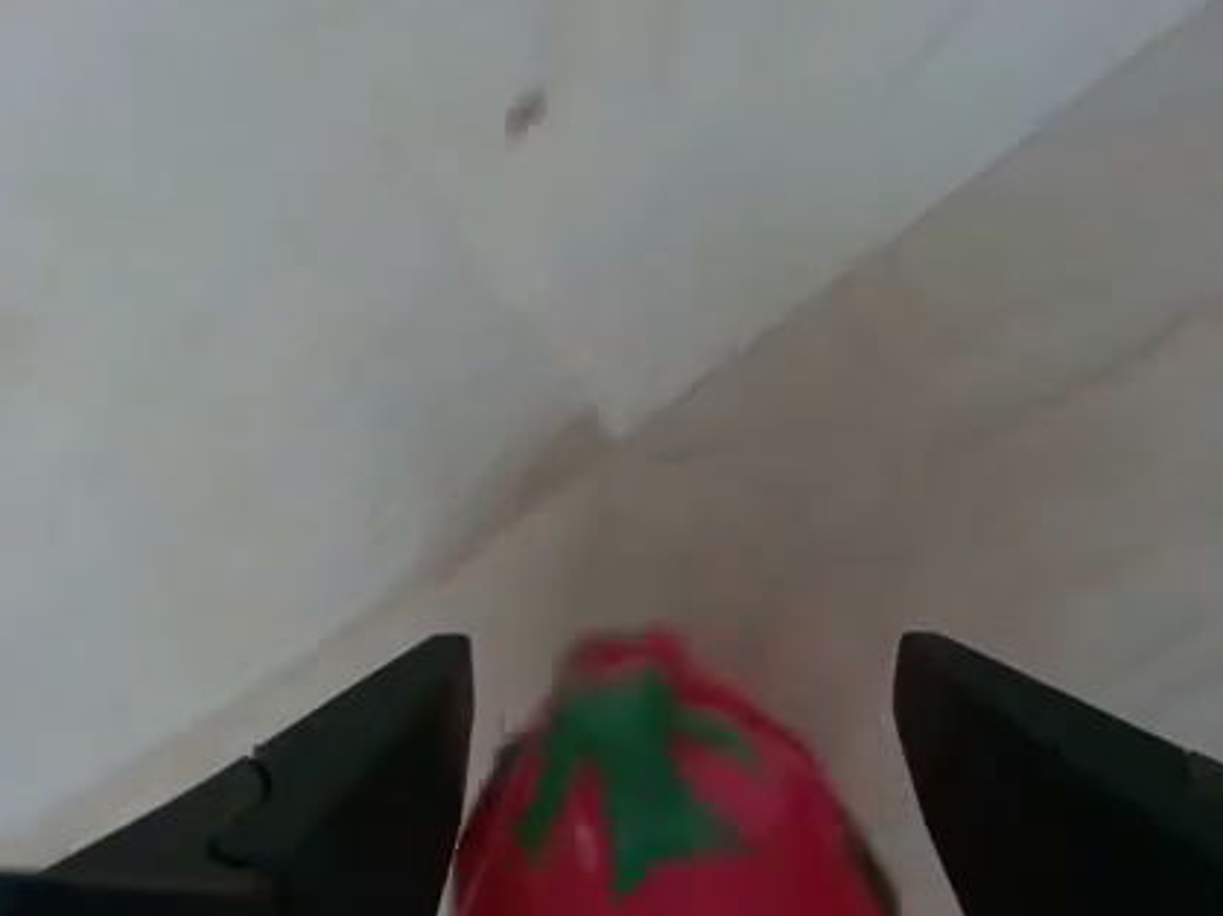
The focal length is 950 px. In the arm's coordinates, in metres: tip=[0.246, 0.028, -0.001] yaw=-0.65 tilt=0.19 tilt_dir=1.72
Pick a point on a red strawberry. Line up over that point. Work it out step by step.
Red strawberry: at (672, 888)
Spot straight below the gripper: (693, 682)
Error right in the picture ≈ -0.001 m
Error up in the picture ≈ -0.010 m
Picture right, in the arm's axes = (cos(yaw), sin(yaw)) = (cos(-0.65), sin(-0.65)) = (0.796, -0.605)
Picture up, in the arm's axes = (-sin(yaw), cos(yaw)) = (0.605, 0.796)
Move = error right * picture right + error up * picture up = -0.001 * (0.796, -0.605) + (-0.010) * (0.605, 0.796) = (-0.007, -0.007) m
Target = tip + move = (0.246, 0.028) + (-0.007, -0.007) = (0.239, 0.021) m
Length of the move = sqrt((-0.007)^2 + (-0.007)^2) = 0.010 m
Lined up before the move (within 0.02 m)? 0.010 < 0.02, so yes
